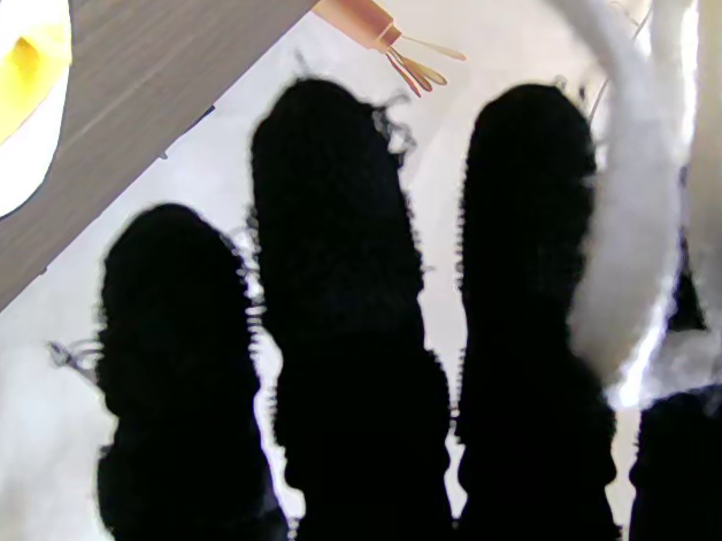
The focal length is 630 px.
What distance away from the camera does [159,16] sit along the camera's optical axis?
0.344 meters

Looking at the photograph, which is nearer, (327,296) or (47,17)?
(327,296)

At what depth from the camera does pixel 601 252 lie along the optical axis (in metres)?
0.083

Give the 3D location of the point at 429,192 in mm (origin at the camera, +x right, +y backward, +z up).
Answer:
(68, -604, 74)

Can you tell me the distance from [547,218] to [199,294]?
0.156 ft

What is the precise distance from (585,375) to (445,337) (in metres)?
0.470

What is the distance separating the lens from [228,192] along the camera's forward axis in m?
0.519

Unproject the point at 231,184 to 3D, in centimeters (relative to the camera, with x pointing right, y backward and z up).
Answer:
(-9.8, -52.3, 6.7)

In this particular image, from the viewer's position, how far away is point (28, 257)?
0.386 m

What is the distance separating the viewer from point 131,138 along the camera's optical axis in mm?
415

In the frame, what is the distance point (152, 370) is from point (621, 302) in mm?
63

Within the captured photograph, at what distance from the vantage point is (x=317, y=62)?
605 millimetres

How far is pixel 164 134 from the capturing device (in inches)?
18.44

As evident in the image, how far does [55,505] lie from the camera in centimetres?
38.1

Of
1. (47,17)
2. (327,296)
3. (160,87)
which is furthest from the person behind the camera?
(160,87)

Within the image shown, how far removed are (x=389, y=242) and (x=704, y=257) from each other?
44mm

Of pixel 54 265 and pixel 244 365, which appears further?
pixel 54 265

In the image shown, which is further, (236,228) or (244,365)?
(236,228)

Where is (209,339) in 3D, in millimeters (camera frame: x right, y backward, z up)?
(-20, -88, -9)

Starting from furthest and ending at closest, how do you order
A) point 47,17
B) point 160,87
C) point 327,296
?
point 160,87, point 47,17, point 327,296

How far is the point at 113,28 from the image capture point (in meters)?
0.308

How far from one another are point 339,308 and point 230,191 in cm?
45.6
